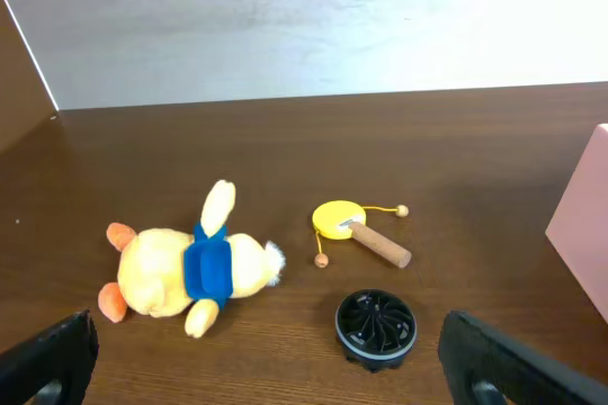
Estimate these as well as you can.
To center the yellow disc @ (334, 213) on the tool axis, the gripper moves 0.061 m to the right and 0.088 m down.
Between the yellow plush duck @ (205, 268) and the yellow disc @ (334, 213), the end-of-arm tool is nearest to the yellow plush duck.
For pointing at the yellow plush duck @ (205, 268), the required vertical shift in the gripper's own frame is down.
